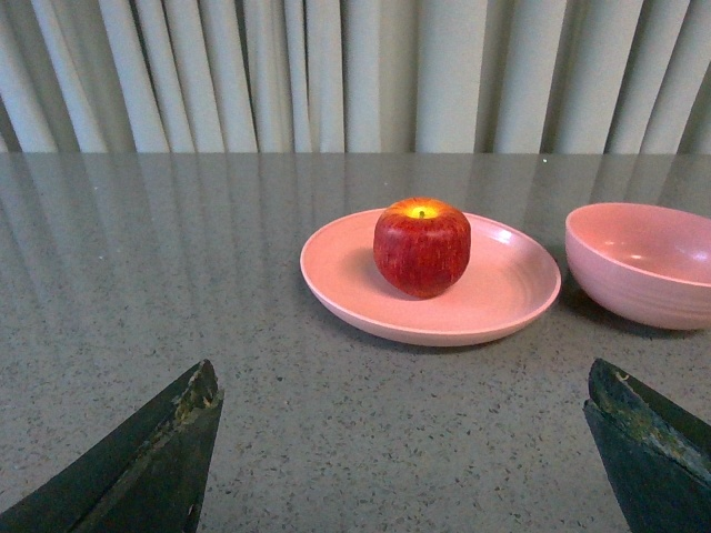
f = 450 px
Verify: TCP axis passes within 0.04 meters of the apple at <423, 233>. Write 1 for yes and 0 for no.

0

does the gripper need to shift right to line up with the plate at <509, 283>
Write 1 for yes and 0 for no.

1

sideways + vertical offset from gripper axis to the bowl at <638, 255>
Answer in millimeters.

231 millimeters to the right and 104 millimeters down

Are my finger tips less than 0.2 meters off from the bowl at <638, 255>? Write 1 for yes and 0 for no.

0

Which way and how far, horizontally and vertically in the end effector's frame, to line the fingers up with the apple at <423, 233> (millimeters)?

37 millimeters to the right and 56 millimeters down

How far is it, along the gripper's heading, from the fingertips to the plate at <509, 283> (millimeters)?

around 221 millimeters

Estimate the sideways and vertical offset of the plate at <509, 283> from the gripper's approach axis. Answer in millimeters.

113 millimeters to the right and 112 millimeters down

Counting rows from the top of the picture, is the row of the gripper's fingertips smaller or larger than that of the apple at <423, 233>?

larger

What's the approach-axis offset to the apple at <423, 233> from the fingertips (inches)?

around 7.6 inches

